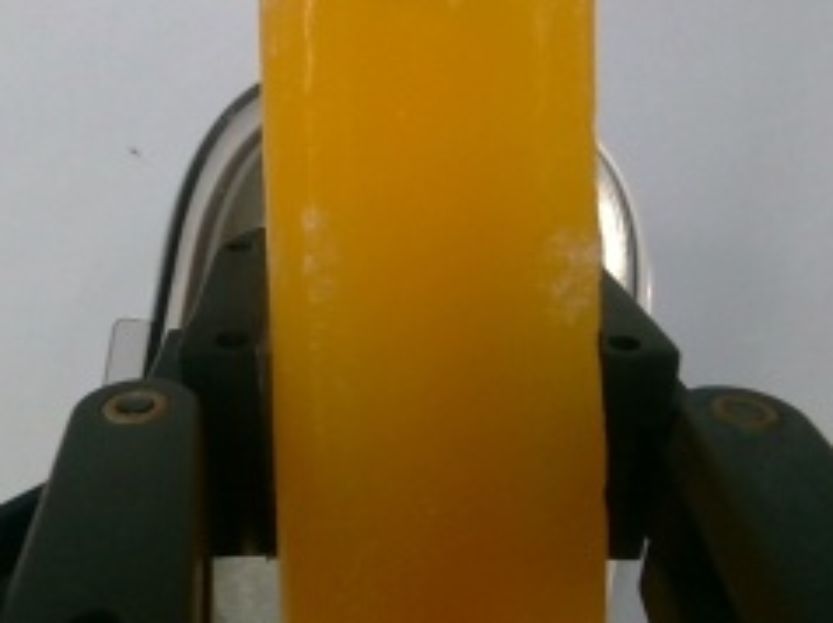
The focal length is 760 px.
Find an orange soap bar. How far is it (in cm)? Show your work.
Position in the image: (425, 47)
Edge pixels: (274, 341), (596, 335)
Span in the image = sqrt((596 - 274)^2 + (341 - 335)^2) = 322 px
Actual span ≈ 3.3 cm
Depth = focal length * actual span / span in the image = 760 * 3.3 / 322 = 7.8 cm
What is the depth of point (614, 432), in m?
0.083
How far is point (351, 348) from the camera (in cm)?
7.7
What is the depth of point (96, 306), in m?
0.195
